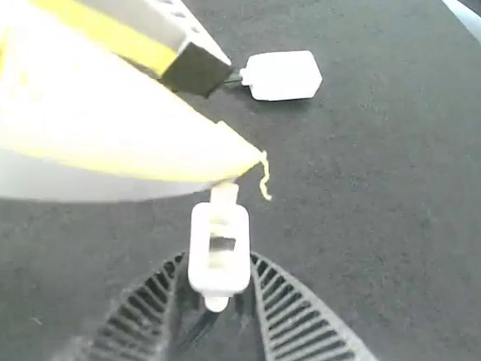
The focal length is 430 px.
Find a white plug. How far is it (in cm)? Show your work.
Location: (275, 75)
Edges: (243, 78), (320, 74)
Span in pixels = √((320 − 243)² + (78 − 74)²) = 77 px
Real span ≈ 5.4 cm
Depth = focal length × real span / span in pixels = 430 × 5.4 / 77 = 30.2 cm
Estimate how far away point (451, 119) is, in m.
0.347
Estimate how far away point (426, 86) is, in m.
0.357
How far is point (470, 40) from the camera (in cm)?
40.6
